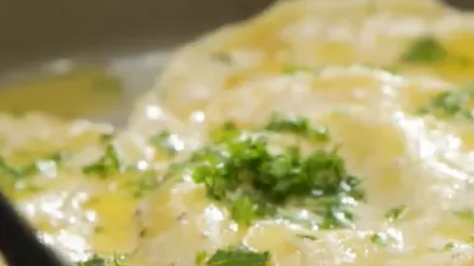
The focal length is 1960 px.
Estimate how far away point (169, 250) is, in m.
0.406
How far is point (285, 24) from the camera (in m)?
0.504
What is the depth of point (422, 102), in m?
0.463
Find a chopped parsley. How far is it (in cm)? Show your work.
Position in the image: (275, 180)
Edge pixels: (190, 164), (362, 197)
Span in the image = sqrt((362 - 190)^2 + (197 - 164)^2) = 175 px
Actual span: about 3.8 cm
Depth = focal length * actual span / span in the image = 1960 * 3.8 / 175 = 42.6 cm
